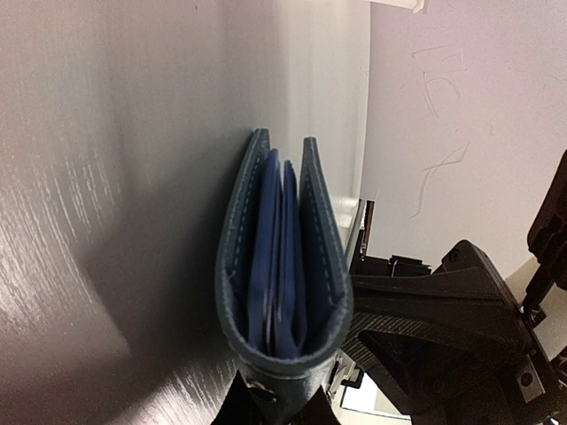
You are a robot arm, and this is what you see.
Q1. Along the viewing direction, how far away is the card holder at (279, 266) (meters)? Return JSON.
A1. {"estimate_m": 0.059}

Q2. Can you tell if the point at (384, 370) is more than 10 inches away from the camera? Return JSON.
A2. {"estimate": false}

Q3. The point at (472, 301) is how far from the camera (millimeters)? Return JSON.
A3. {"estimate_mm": 96}

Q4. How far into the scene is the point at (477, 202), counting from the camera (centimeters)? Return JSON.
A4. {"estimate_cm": 58.7}

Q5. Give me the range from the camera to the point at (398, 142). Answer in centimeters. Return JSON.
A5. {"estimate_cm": 59.9}

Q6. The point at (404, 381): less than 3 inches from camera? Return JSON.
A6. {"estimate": false}

